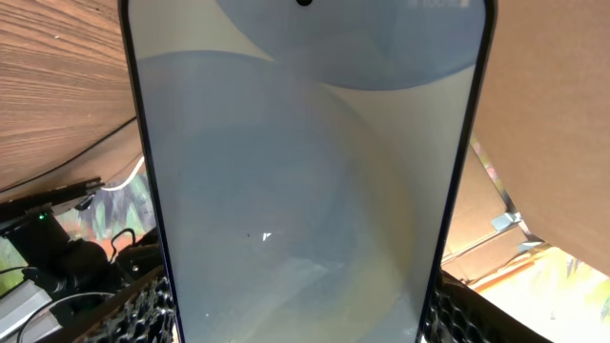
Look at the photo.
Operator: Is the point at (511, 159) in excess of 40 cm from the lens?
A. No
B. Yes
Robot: B. Yes
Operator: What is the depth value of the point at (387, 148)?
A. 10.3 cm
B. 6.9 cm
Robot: B. 6.9 cm
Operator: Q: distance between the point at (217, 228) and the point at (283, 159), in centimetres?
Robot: 2.5 cm
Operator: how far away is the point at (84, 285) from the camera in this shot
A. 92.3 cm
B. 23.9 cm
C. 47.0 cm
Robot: C. 47.0 cm
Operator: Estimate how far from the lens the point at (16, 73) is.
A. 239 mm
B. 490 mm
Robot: A. 239 mm
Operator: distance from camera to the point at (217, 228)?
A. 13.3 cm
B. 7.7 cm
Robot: B. 7.7 cm
